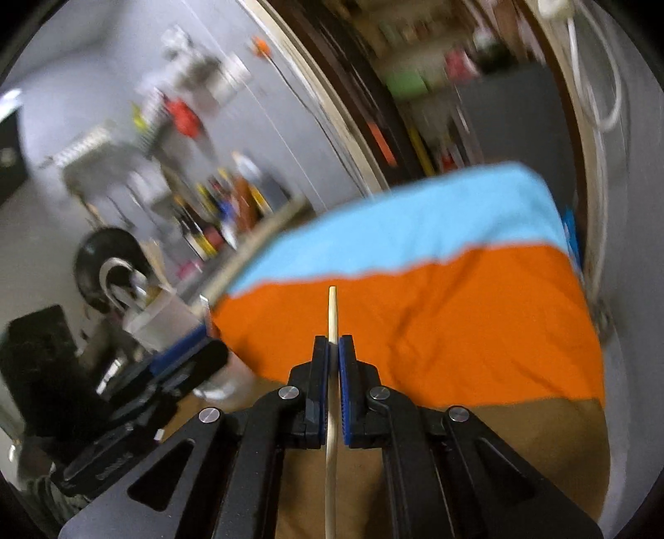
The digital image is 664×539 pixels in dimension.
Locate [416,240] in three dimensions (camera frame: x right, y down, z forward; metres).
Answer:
(0.101, -0.042, 0.283)

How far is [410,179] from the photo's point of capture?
1.367m

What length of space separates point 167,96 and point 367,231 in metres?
1.053

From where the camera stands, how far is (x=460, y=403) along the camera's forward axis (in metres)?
0.129

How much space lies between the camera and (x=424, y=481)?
1.56 inches

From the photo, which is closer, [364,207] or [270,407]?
[270,407]

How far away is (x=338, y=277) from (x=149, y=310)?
21.9 centimetres

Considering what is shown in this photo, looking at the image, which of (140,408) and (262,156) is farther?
(262,156)

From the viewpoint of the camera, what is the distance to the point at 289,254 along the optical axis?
0.422 m

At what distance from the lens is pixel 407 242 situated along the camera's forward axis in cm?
29.0

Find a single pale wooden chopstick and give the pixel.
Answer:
(332, 315)

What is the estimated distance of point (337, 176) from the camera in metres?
0.749

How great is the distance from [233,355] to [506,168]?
41.1 centimetres

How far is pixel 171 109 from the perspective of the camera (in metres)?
0.677

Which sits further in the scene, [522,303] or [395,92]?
[395,92]

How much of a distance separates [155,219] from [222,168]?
0.366 meters

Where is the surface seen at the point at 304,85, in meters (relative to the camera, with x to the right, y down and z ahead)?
(-0.071, -0.546, 0.574)

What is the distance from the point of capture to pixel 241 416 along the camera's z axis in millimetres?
66
